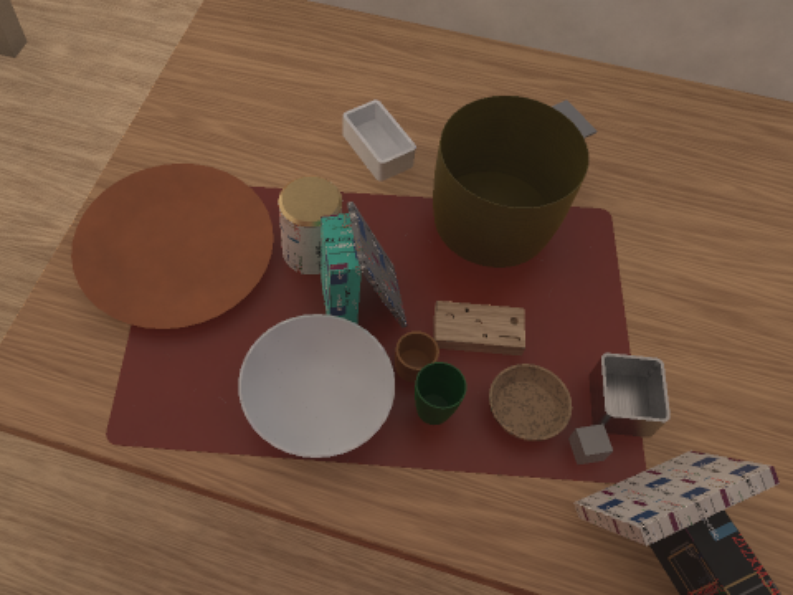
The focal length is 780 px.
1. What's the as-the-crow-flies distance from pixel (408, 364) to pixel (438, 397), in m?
0.052 m
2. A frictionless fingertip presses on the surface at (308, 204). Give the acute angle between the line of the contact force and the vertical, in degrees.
0°
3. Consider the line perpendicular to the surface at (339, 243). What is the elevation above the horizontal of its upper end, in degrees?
90°
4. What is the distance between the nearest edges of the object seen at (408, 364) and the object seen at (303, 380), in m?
0.014 m
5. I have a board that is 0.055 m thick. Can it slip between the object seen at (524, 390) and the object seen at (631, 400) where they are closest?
no
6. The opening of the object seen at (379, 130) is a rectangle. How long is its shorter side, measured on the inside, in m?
0.049 m
